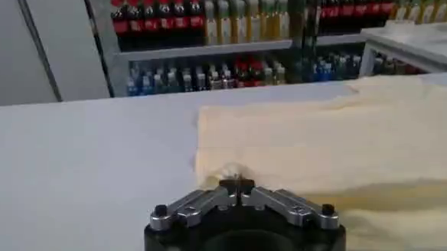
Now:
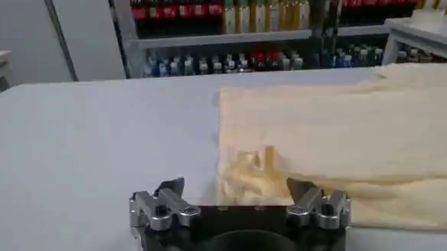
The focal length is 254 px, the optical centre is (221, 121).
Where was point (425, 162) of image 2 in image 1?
[393, 180]
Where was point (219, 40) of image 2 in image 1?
[201, 52]
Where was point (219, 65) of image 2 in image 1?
[202, 76]
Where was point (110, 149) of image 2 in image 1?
[86, 177]
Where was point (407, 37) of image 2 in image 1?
[382, 47]
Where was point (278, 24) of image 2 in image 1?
[259, 35]
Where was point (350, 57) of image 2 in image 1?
[330, 64]
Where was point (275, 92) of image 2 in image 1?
[253, 110]
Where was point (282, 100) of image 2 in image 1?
[259, 118]
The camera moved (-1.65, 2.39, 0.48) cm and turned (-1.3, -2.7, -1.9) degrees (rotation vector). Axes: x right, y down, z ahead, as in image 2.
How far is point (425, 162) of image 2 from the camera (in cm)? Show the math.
Match in image 1: (393, 180)
Lens distortion: small
Corrected for the turn = (393, 180) rotated by (1.3, 2.7, 1.9) degrees = (408, 182)
Shift in y = 182 - 162 = 20 px
Pixels from centre = 182 - 121 = 61 px
Depth = (focal length · move down - pixels from centre · move ahead) / shift = (254 · 2.39 - 61 · 0.48) / 20 = (607.06 - 29.28) / 20 = 577.78 / 20 = 28.9 cm
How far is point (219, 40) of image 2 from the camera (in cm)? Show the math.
Match in image 1: (201, 52)
Lens distortion: small
Corrected for the turn = (201, 52) rotated by (1.3, 2.7, 1.9) degrees = (215, 46)
Shift in y = 46 - 40 = 6 px, too small to triangulate
Depth ≈ 123.2 cm
